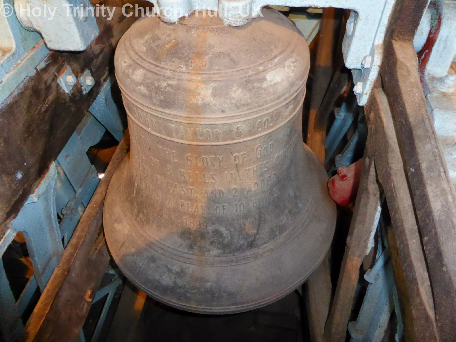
**Question:** Estimate depth: the bronze bell. In meters, please.
**Answer:** About 1.50 m.

